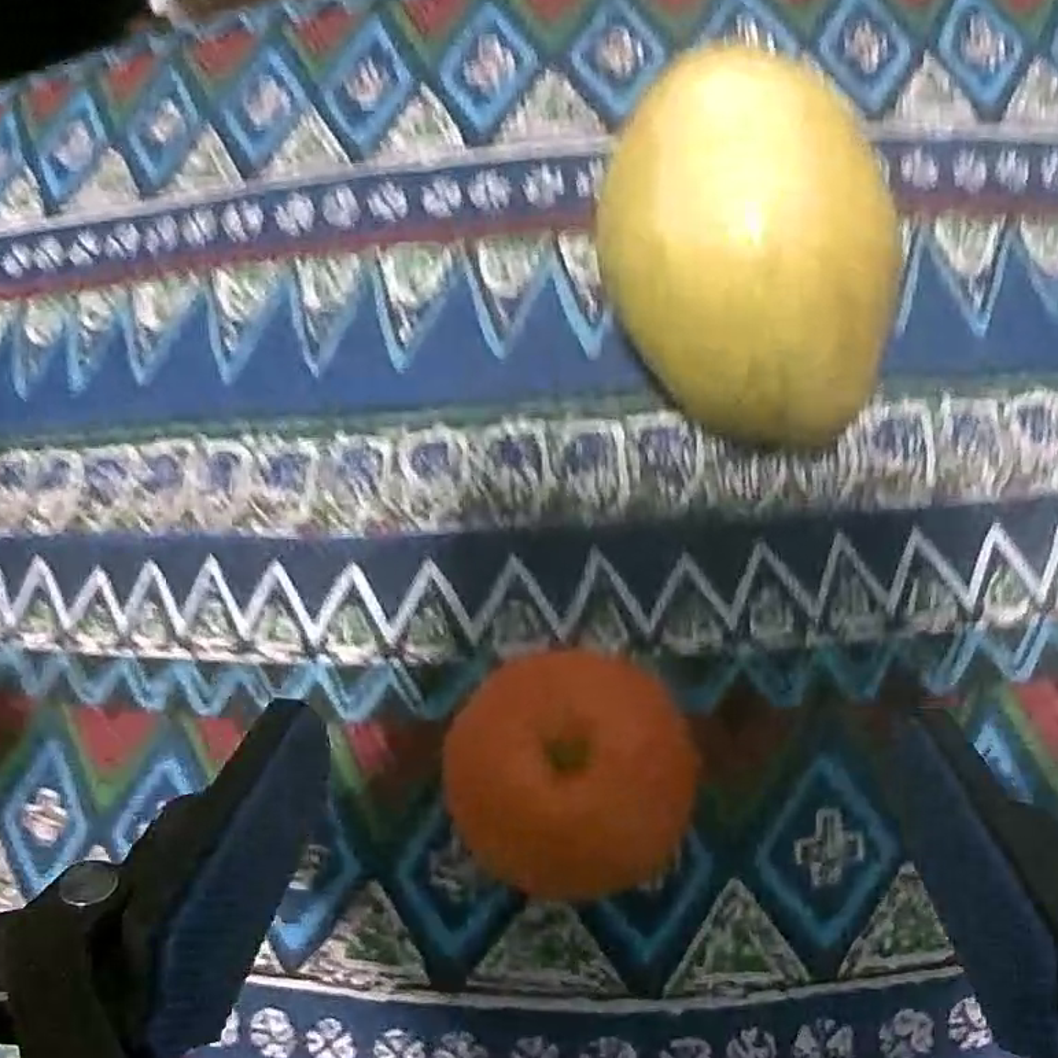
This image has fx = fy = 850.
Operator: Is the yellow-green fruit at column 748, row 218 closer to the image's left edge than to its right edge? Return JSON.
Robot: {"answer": "no"}
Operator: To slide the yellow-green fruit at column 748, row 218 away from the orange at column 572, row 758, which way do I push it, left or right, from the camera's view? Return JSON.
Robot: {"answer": "right"}
